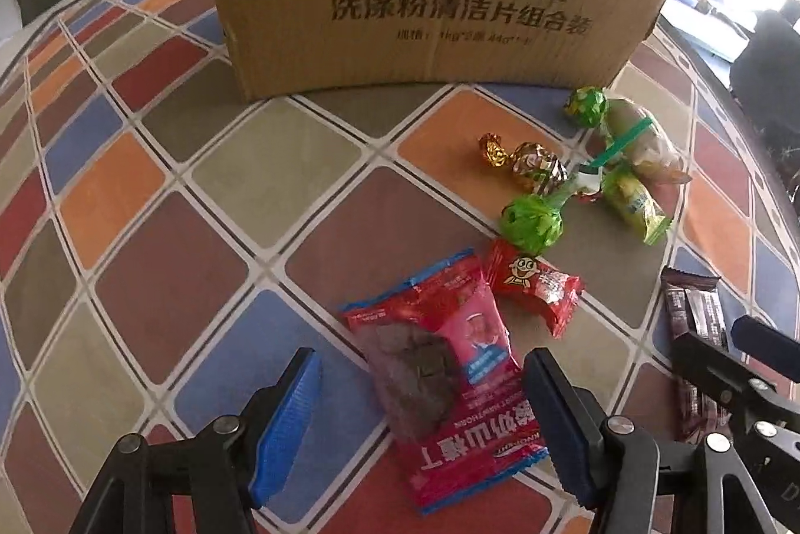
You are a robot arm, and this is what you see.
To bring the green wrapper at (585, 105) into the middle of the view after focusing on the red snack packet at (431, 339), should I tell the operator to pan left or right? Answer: Right.
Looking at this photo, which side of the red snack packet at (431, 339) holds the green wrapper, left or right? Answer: Right.
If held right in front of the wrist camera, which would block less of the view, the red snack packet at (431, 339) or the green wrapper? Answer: The green wrapper.
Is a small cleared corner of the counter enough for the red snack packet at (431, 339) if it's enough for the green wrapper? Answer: No.
